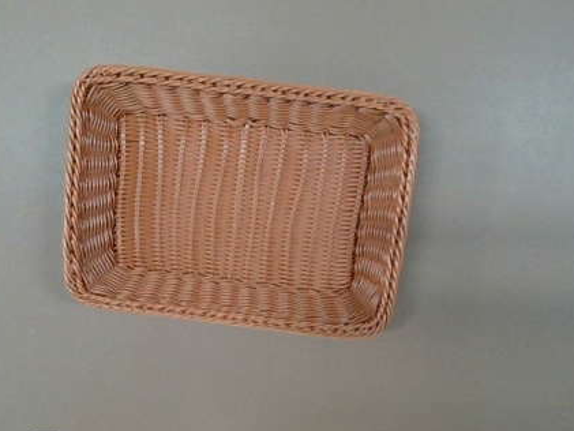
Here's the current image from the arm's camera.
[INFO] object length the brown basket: 13.5 in
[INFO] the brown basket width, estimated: 9.6 in
